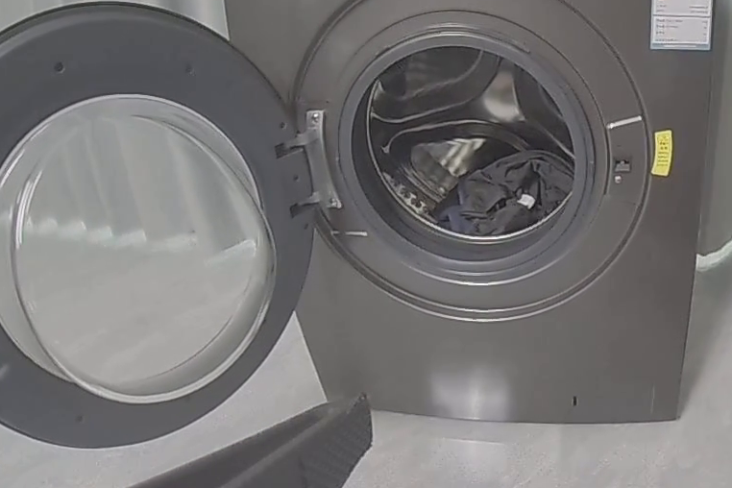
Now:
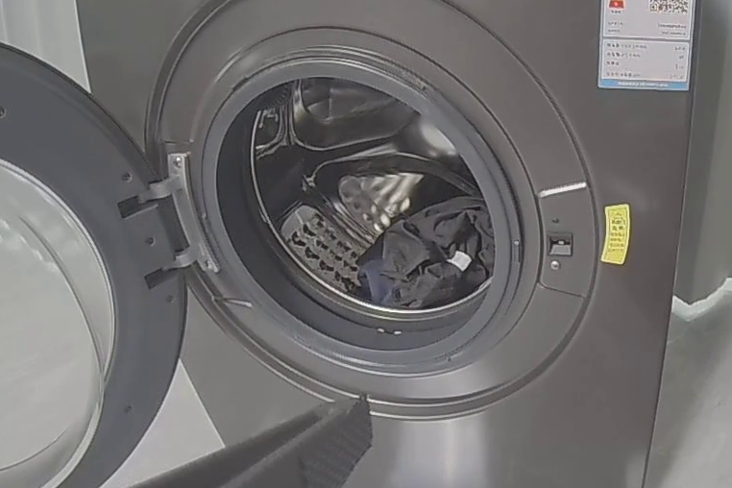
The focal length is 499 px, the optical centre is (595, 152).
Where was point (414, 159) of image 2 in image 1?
[481, 125]
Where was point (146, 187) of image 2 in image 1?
[293, 136]
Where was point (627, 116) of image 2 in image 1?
[670, 70]
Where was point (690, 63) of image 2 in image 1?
[710, 37]
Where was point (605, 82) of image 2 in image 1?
[655, 45]
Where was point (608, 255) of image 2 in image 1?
[657, 169]
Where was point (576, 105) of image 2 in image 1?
[635, 60]
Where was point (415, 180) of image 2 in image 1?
[477, 144]
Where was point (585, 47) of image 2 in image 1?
[641, 21]
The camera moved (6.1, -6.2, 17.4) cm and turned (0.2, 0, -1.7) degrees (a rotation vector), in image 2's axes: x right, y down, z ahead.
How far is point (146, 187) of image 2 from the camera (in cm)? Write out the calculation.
Match in image 1: (293, 136)
Lens distortion: too large to triangulate
Estimated depth: about 36.8 cm
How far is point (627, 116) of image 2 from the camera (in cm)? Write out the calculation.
Match in image 1: (670, 70)
Lens distortion: small
With the camera's turn undone = (670, 70) rotated by (-0.2, 0, 1.7) degrees = (672, 74)
Parallax in x = 672 - 627 = 45 px
Pixels from centre = 672 - 595 = 77 px
Depth = (focal length * move right - pixels from centre * move ahead) / parallax = (499 * 6.1 - 77 * 17.4) / 45 = (3043.9 - 1339.8) / 45 = 1704.1 / 45 = 37.9 cm
